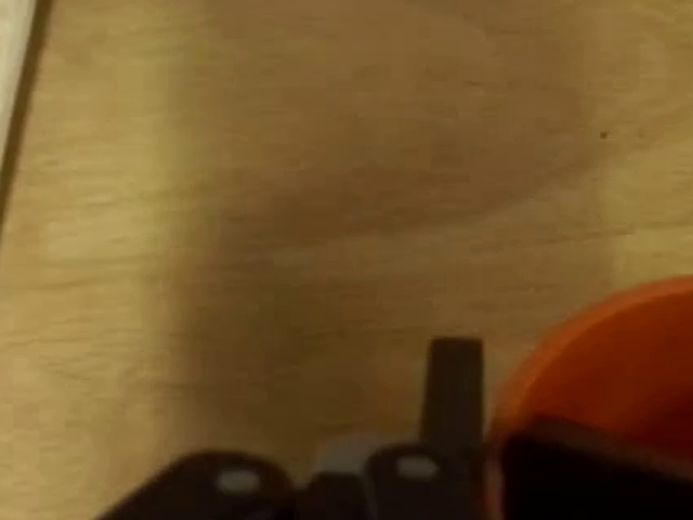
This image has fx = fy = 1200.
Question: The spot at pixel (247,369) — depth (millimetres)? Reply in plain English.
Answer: Seen from the camera, the spot at pixel (247,369) lies at a depth of 227 millimetres.

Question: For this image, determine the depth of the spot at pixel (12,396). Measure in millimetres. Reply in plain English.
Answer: The distance between the lens and the spot at pixel (12,396) is 223 millimetres.

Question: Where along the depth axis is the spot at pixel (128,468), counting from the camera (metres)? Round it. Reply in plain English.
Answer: The spot at pixel (128,468) sits 0.22 metres from the camera.

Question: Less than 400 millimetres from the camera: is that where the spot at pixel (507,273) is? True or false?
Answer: true

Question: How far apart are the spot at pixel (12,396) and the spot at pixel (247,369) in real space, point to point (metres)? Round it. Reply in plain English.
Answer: The spot at pixel (12,396) and the spot at pixel (247,369) are 0.04 metres apart.

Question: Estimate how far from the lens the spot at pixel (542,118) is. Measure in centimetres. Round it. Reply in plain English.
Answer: From the viewpoint of this photo, the spot at pixel (542,118) is 23 centimetres away.

